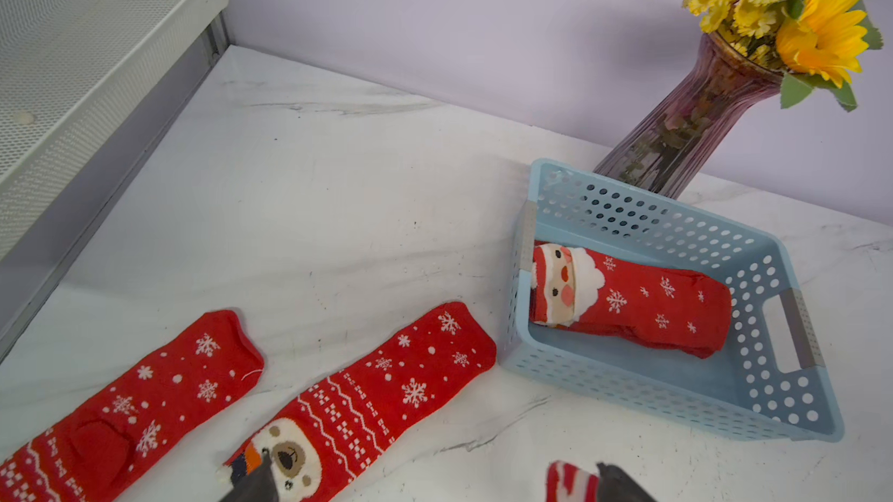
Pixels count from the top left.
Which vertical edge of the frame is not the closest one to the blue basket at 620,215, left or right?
Left
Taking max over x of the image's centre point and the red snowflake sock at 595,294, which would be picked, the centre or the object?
The object
